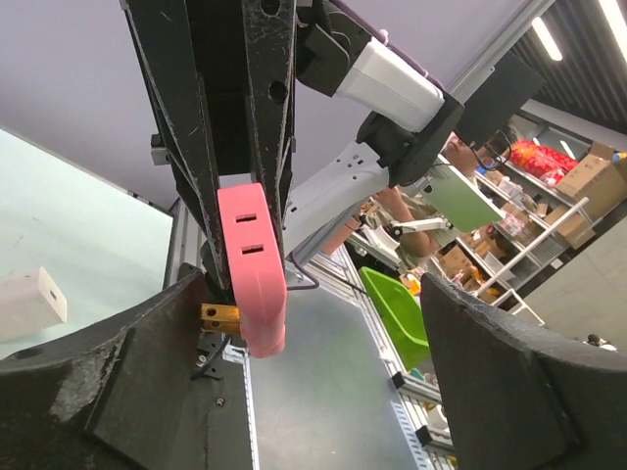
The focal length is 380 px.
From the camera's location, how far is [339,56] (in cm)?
28.1

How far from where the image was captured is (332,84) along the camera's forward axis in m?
0.31

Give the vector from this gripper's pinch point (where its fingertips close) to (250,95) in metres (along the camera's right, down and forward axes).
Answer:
(-0.027, -0.079, 0.015)

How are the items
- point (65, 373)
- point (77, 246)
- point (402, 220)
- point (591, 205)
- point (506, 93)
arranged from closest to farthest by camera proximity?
point (65, 373) < point (77, 246) < point (506, 93) < point (402, 220) < point (591, 205)

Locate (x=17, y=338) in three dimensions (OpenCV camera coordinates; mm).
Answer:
(-278, 93, 352)

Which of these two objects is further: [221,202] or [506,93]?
[506,93]

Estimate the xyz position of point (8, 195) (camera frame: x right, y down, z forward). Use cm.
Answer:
(-38.3, -5.3, 47.0)

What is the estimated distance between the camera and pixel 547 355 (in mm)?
70

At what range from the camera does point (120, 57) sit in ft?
1.99

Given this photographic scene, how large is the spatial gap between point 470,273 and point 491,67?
3038mm

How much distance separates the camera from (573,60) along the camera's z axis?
3.23 m

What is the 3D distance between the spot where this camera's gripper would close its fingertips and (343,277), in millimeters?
906

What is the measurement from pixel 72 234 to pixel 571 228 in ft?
12.27

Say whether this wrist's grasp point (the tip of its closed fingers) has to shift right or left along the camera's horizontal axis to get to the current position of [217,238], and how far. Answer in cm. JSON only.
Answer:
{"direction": "left", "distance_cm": 4.0}

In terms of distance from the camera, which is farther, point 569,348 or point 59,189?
point 59,189

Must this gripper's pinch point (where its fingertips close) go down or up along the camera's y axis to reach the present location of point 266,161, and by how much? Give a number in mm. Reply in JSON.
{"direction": "up", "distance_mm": 51}

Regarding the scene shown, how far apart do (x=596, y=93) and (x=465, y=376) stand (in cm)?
421.6

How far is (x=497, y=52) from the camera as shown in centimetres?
74.1

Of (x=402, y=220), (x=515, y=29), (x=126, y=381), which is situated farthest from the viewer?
(x=402, y=220)

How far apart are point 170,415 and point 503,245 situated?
383.6cm

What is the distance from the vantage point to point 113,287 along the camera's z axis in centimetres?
47.9

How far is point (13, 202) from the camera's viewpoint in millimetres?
468

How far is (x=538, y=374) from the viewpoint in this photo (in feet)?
0.23

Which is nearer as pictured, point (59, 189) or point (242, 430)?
point (242, 430)

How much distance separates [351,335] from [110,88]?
0.66m

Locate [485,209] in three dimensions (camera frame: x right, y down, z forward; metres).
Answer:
(0.432, -0.074, 0.977)

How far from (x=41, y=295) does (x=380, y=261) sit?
3.975ft
